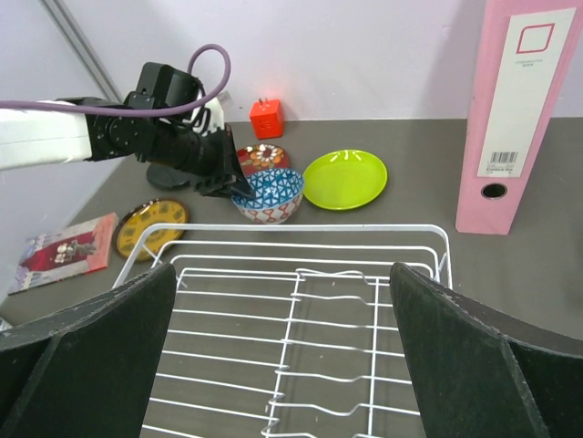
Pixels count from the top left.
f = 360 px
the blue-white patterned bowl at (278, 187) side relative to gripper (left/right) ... left
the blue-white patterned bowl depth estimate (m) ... 0.587
